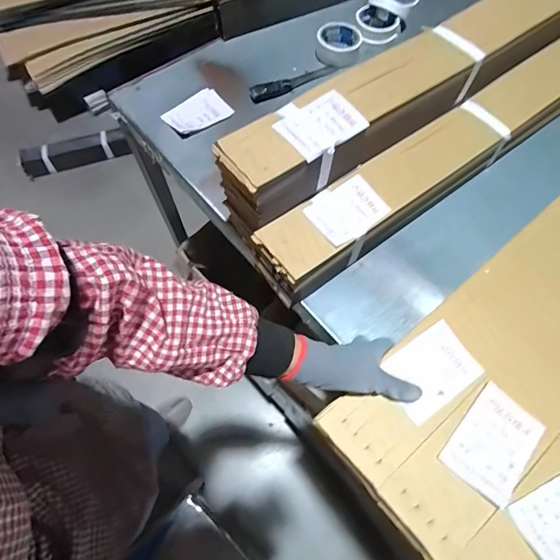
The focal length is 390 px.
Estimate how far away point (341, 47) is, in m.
0.81
